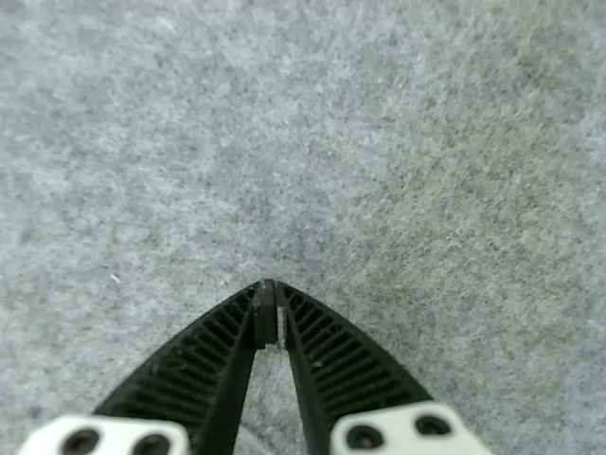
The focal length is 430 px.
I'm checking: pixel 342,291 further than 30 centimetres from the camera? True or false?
false
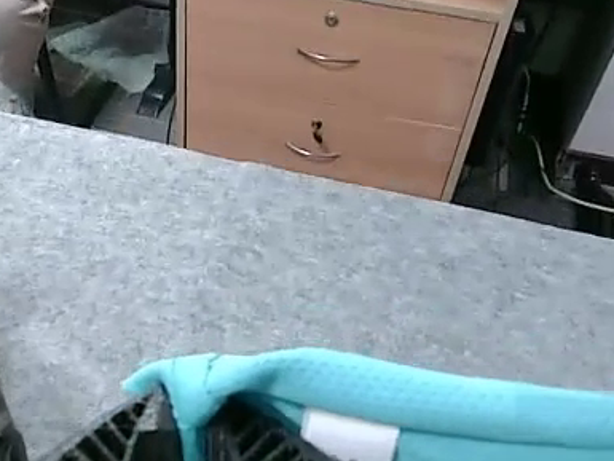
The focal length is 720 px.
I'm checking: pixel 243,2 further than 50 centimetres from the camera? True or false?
true
